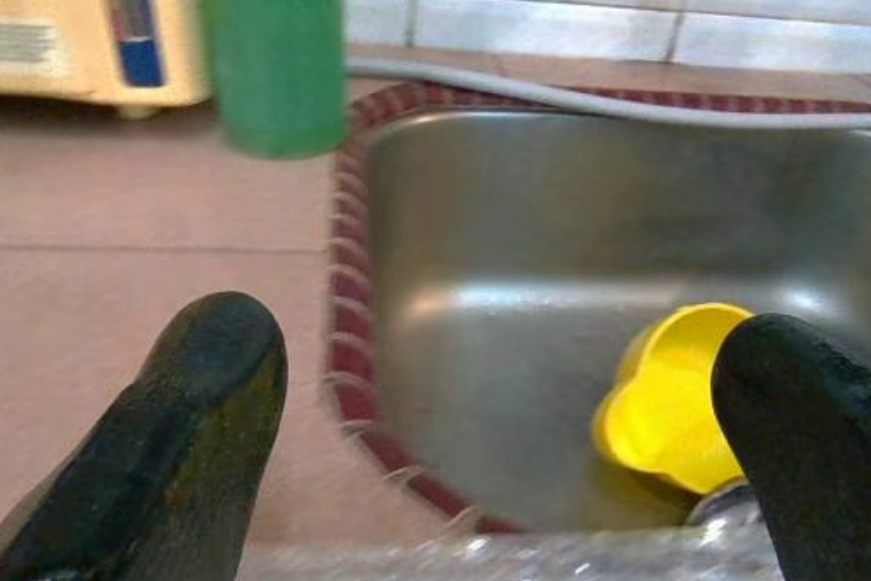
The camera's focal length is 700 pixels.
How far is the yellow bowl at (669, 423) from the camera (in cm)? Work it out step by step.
Real size ≈ 9.2 cm
Edges: (666, 483), (675, 313)
Size in pixels = √((675 − 666)² + (483 − 313)²) = 170 px
Distance = focal length × real size ÷ size in pixels = 700 × 9.2 ÷ 170 = 37.9 cm
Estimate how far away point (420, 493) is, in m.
0.175
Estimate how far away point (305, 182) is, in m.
0.307
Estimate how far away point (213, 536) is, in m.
0.076
